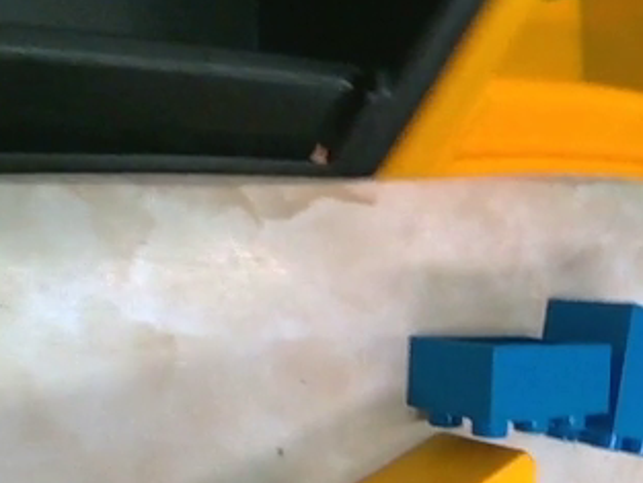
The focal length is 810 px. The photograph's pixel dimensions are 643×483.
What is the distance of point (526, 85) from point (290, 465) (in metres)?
0.106

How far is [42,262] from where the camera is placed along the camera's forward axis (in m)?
0.164

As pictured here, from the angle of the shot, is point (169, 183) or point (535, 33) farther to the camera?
point (535, 33)

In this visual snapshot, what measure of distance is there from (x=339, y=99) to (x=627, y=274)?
0.167 meters

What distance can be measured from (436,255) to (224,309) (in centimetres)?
6.7

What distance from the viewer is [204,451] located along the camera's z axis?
7.22 inches

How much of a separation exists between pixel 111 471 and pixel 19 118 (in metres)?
0.080

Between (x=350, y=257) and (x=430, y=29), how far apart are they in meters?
0.077

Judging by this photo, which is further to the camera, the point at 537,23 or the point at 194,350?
the point at 537,23

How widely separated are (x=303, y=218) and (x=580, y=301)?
10.0 centimetres

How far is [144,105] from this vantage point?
0.137 meters

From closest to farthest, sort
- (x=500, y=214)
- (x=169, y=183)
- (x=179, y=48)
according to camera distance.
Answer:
(x=179, y=48), (x=169, y=183), (x=500, y=214)

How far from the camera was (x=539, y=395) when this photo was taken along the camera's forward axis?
0.203 m

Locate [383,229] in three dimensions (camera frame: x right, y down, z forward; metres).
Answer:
(0.017, -0.003, 0.215)

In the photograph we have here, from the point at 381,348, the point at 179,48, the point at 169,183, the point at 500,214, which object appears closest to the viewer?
the point at 179,48

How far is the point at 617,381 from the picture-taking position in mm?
224

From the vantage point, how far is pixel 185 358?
0.595ft

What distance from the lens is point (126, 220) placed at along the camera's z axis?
0.174m

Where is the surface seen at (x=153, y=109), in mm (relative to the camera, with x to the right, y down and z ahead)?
(-28, -22, 138)

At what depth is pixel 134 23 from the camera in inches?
6.85

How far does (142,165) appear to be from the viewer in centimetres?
14.2

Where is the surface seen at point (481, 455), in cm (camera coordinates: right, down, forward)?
(4.1, 5.5, 20.4)

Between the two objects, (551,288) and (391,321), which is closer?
(391,321)
